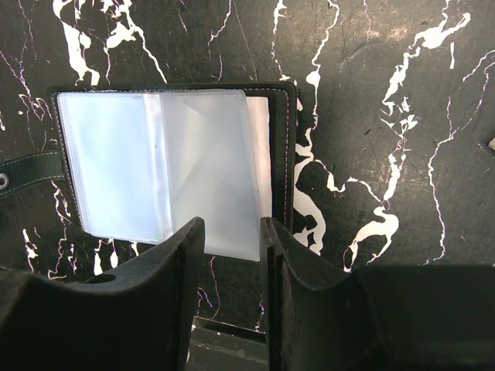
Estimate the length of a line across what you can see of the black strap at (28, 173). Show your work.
Real size ≈ 2.0 cm
Edge pixels: (23, 156), (32, 185)
Size in the image = √((32 − 23)² + (185 − 156)²) = 30 px
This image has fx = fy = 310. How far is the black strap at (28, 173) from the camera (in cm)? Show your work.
Distance = focal length × real size ÷ size in the image = 310 × 2.0 ÷ 30 = 20.7 cm
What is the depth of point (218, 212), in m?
0.180
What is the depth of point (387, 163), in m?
0.162
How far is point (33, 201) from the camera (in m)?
0.229
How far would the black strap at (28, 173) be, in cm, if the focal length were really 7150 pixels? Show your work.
Distance = focal length × real size ÷ size in the image = 7150 × 2.0 ÷ 30 = 476.7 cm
